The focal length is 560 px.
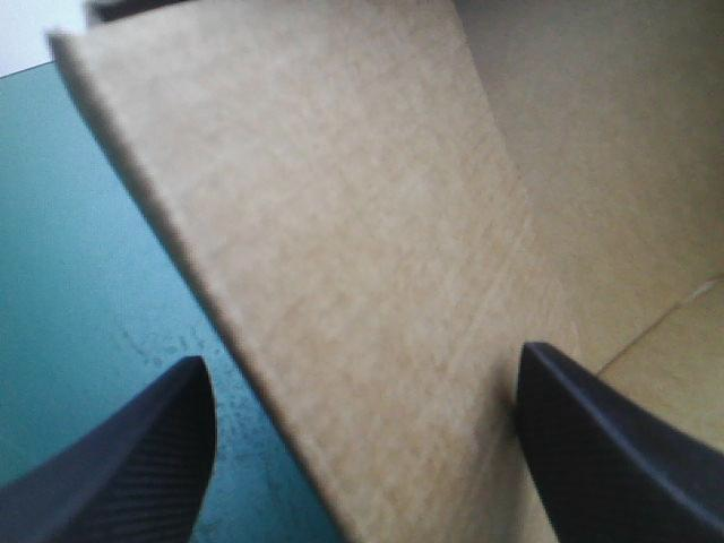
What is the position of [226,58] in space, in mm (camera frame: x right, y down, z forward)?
(-18, -26, 79)

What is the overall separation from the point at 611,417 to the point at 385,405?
0.034 m

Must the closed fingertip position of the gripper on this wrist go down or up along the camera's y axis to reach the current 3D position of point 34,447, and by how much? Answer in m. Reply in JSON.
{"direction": "down", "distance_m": 0.084}

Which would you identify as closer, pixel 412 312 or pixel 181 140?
pixel 181 140

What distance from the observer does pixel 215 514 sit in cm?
31.8

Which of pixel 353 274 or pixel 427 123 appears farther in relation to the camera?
pixel 427 123

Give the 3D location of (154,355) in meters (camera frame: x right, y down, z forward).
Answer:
(-0.128, 0.071, 0.355)

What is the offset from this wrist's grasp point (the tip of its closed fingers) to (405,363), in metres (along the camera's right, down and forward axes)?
(0.007, -0.011, -0.022)

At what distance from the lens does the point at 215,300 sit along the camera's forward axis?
0.230 feet

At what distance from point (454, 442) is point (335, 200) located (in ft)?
0.168

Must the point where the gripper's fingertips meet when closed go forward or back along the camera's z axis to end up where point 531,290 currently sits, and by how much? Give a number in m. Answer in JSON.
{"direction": "forward", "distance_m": 0.032}

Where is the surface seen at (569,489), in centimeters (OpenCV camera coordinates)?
(3.6, 4.2, 9.5)

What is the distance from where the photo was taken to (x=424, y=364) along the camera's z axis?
103mm

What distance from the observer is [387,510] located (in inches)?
3.43

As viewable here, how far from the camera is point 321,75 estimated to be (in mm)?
96

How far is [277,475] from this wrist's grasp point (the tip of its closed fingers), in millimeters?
242

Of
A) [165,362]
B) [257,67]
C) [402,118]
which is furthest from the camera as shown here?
[165,362]

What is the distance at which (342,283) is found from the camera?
89 millimetres

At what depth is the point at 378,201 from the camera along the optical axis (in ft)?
0.333

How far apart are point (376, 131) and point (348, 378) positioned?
47mm

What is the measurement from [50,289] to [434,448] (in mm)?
338

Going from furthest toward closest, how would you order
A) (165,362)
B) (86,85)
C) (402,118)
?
1. (165,362)
2. (402,118)
3. (86,85)

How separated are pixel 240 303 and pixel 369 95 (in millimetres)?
53

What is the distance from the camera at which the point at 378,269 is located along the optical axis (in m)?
0.097

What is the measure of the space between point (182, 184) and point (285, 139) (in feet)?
0.069

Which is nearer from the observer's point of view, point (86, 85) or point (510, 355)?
point (86, 85)

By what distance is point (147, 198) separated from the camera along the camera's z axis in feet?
0.218
